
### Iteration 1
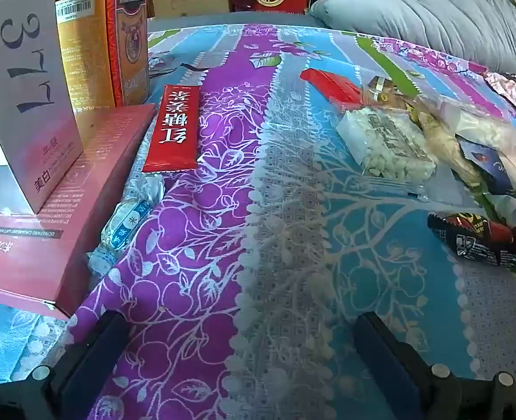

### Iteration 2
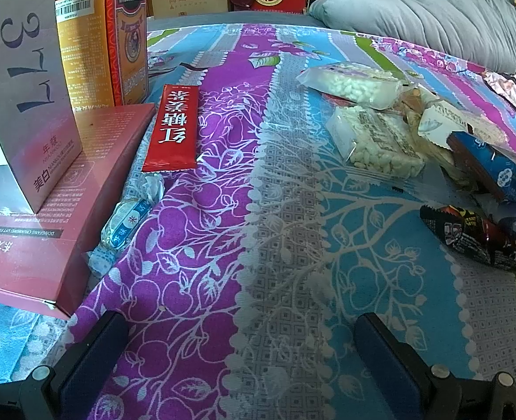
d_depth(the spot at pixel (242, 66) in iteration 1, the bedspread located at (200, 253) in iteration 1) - 18.4 cm
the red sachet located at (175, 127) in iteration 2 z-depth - 17.9 cm
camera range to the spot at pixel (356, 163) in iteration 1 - 17.6 cm
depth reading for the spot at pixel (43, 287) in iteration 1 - 8.2 cm
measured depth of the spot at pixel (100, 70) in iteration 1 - 17.2 cm
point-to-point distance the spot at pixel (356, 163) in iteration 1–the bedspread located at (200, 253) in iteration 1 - 12.2 cm
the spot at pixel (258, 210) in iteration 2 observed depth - 14.0 cm
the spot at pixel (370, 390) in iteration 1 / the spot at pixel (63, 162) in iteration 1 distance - 19.4 cm
